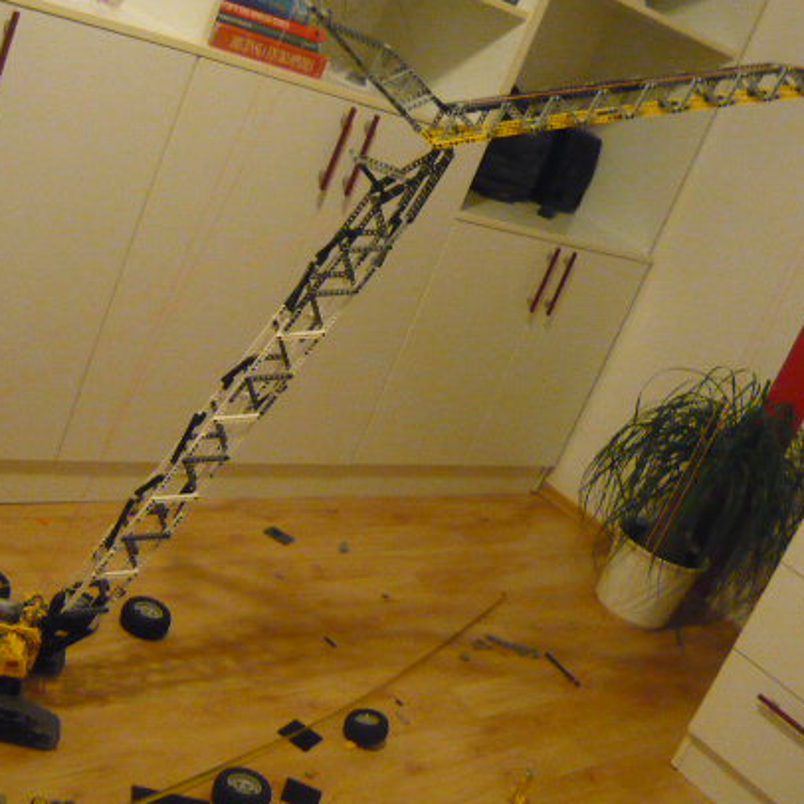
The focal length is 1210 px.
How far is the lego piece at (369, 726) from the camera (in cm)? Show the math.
Edges: (342, 728), (390, 728)
True size ≈ 9.3 cm
Size in pixels = 390 − 342 = 48 px
Depth = focal length × true size / size in pixels = 1210 × 9.3 / 48 = 234.4 cm
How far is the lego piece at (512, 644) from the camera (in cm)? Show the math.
Edges: (485, 638), (540, 654)
True size ≈ 13.6 cm
Size in pixels = √((540 − 485)² + (654 − 638)²) = 57 px
Depth = focal length × true size / size in pixels = 1210 × 13.6 / 57 = 288.7 cm
